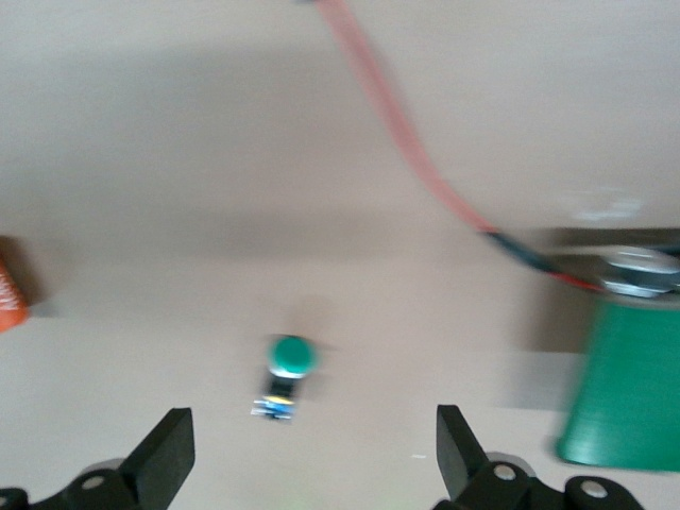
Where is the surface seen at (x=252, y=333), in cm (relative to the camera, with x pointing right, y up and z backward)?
(-8.2, -6.6, -37.1)

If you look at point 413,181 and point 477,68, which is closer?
point 477,68

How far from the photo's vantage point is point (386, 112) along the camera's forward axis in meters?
0.27

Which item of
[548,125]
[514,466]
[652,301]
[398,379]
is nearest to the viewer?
[514,466]

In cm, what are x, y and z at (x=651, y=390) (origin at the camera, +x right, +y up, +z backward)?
(20.3, -8.6, -26.9)

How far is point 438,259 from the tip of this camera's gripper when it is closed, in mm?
183

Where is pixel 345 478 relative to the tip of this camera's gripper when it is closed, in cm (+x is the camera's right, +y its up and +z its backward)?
(1.3, -18.7, -30.2)

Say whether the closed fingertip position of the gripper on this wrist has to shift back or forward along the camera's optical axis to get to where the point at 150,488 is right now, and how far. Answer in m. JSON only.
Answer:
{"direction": "back", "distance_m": 0.047}

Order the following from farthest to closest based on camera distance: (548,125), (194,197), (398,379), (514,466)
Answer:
1. (398,379)
2. (194,197)
3. (548,125)
4. (514,466)

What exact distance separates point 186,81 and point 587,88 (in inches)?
9.87

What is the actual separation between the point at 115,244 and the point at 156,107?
0.410 feet

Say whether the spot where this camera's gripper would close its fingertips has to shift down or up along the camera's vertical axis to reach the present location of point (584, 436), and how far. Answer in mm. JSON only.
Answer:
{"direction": "down", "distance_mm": 66}

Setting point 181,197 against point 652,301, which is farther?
point 181,197

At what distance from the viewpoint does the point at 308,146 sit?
0.922 ft

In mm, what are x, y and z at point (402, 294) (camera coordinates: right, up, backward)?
(48, -28, -334)

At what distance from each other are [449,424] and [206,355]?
309mm

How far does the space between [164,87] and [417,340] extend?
27.3cm

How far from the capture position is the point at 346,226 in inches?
12.16

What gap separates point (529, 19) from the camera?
0.760 ft

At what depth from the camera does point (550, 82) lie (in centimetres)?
24.7

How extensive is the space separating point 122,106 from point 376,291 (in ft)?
0.75

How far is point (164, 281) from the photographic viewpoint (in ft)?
1.15

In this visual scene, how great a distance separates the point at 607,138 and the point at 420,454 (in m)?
0.34

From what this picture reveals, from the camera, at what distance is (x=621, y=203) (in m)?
0.28

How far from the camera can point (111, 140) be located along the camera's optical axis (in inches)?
11.52

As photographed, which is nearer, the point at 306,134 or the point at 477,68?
the point at 477,68

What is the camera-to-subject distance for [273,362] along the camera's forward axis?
34.3 cm
